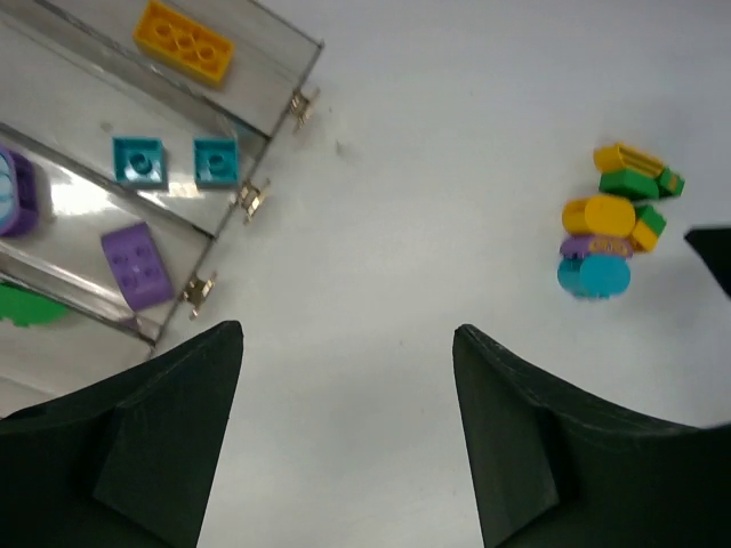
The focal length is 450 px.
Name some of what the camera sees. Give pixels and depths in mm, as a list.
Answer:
- orange brick [184,42]: 326 mm
- purple brick [138,266]: 316 mm

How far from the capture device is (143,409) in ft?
0.274

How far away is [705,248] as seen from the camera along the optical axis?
35.4 cm

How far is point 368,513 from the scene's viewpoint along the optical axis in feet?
1.306

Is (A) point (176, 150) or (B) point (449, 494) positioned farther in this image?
(B) point (449, 494)

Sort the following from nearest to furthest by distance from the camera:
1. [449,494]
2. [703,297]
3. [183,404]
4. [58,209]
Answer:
[183,404]
[58,209]
[449,494]
[703,297]

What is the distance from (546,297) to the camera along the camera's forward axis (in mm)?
447

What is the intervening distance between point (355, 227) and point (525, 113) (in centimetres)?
20.9

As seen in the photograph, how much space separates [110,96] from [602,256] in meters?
0.445

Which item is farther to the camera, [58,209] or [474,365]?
[58,209]

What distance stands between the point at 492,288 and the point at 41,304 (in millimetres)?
363

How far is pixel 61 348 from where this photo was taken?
323mm

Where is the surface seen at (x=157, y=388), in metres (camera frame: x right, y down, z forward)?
(-0.041, 0.022, 0.089)

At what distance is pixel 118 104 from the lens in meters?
0.330

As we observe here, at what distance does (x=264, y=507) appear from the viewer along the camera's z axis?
371 mm

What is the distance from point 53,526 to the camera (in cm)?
6.4

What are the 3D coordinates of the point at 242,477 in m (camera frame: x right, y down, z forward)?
(-0.097, 0.162, 0.365)

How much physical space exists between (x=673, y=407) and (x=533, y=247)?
0.860ft
